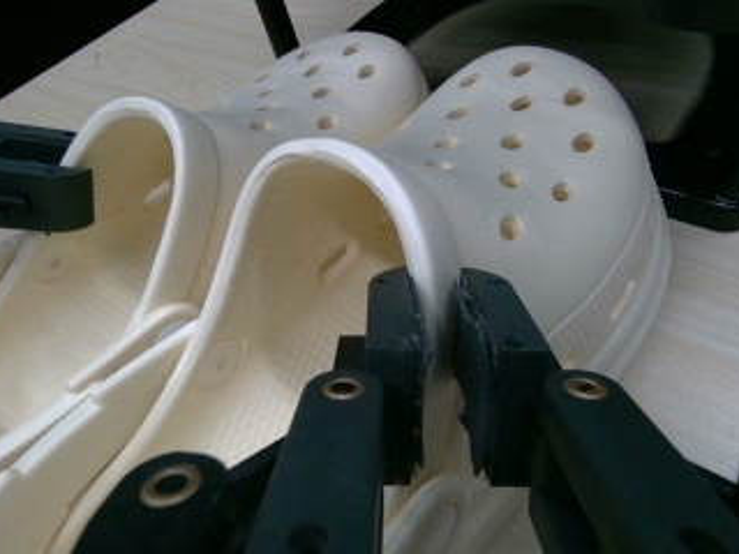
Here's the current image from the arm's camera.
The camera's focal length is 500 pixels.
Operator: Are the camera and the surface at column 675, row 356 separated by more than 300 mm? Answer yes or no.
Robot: No.
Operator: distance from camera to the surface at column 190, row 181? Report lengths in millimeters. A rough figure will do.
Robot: 140 mm.
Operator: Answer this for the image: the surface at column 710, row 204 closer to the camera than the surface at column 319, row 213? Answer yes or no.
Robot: No.
